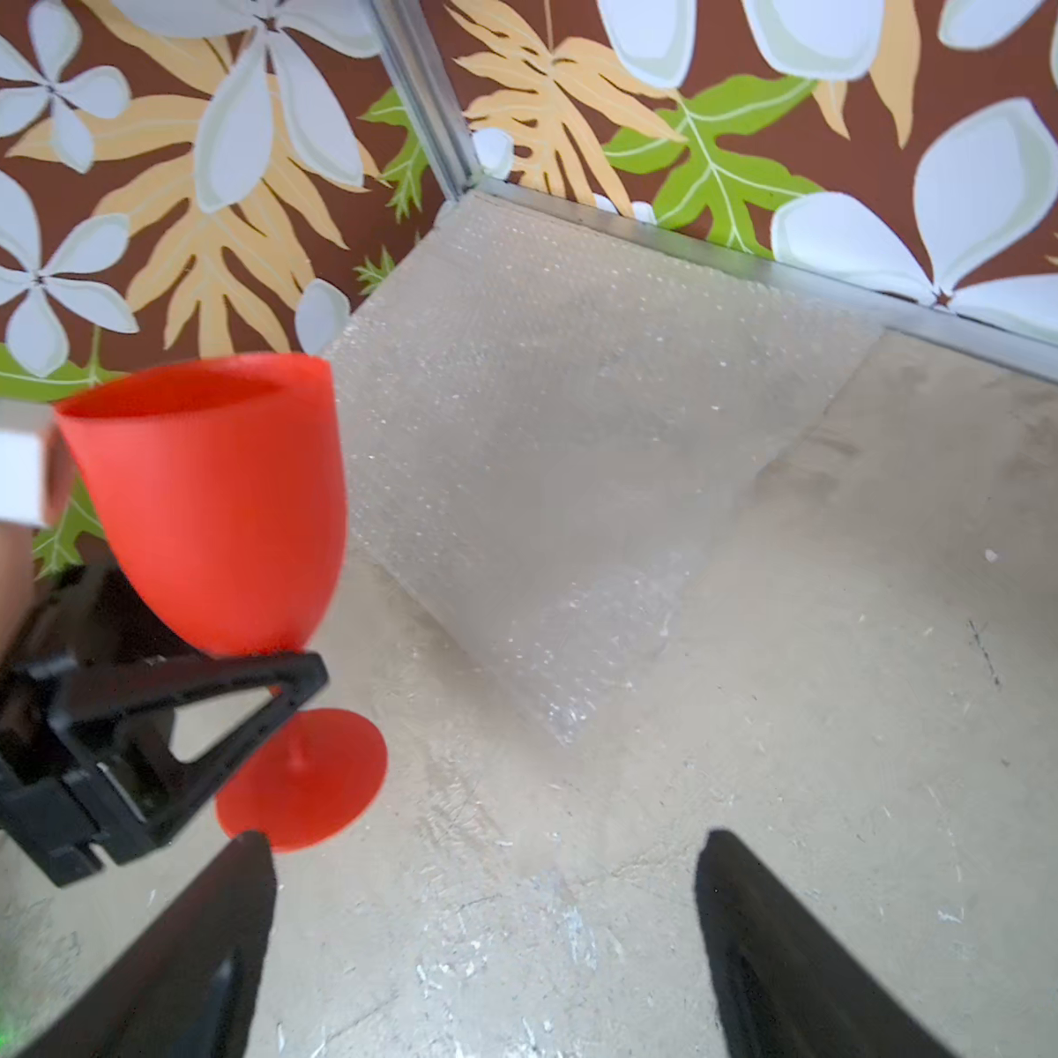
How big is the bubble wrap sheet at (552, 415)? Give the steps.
True size ≈ 30.6 cm
Endpoints: (421, 604), (664, 256)
Size in the image = √((664 - 421)² + (604 - 256)²) = 424 px
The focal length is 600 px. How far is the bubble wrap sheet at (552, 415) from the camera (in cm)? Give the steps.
Depth = focal length × true size / size in the image = 600 × 30.6 / 424 = 43.3 cm
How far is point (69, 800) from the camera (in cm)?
18.5
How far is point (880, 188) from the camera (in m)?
0.348
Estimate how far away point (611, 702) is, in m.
0.325
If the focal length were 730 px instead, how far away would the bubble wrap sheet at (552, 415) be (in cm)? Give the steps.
Depth = focal length × true size / size in the image = 730 × 30.6 / 424 = 52.7 cm
